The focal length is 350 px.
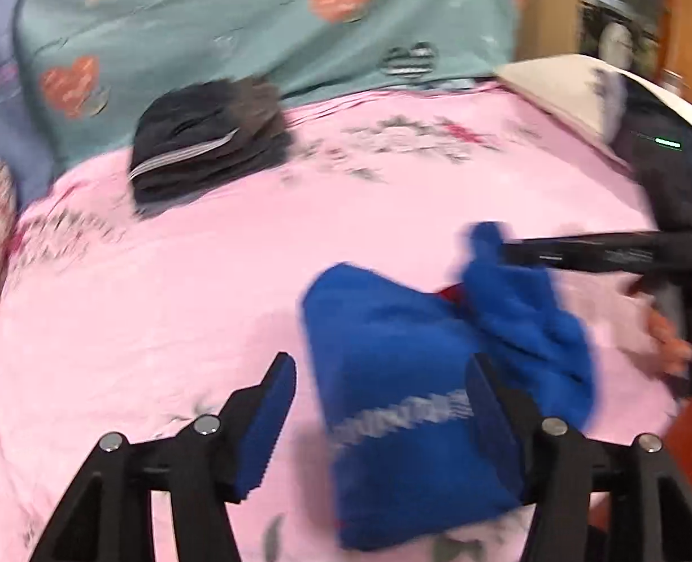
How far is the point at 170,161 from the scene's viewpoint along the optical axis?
0.40 metres

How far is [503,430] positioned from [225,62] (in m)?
0.74

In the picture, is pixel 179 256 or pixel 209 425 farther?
pixel 179 256

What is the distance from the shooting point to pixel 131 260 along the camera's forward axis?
0.40m

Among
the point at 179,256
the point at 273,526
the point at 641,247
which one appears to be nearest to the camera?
the point at 641,247

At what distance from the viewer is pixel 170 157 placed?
39.3 cm

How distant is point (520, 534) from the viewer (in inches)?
5.94

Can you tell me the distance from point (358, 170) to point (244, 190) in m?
0.17

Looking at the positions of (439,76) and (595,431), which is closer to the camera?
(595,431)

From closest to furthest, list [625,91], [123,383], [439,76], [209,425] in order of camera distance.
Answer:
[209,425] < [123,383] < [625,91] < [439,76]

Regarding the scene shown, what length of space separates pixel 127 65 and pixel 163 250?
1.409 feet

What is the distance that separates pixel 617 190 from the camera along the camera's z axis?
1.512ft

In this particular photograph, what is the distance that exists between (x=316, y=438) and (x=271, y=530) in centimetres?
7.7

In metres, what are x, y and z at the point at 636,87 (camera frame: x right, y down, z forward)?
(0.566, -0.385, 0.423)

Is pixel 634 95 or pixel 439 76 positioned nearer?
pixel 634 95

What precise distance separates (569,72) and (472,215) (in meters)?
0.60

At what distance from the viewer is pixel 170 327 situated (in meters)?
0.32

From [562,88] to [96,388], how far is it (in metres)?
0.98

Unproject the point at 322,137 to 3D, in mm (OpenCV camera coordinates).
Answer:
(-44, -251, 575)

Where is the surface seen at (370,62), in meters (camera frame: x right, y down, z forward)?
(0.047, -0.497, 0.679)

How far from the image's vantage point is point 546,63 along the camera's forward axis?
25.90 inches

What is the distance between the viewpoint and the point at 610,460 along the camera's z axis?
0.184 feet

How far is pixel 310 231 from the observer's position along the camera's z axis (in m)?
0.40
